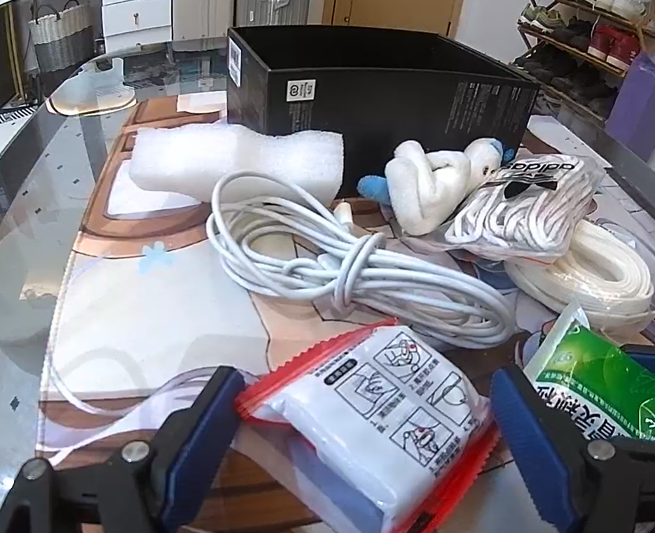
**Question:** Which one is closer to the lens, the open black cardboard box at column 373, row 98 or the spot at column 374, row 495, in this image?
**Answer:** The spot at column 374, row 495 is nearer.

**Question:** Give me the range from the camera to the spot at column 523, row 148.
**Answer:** That's 302 mm.

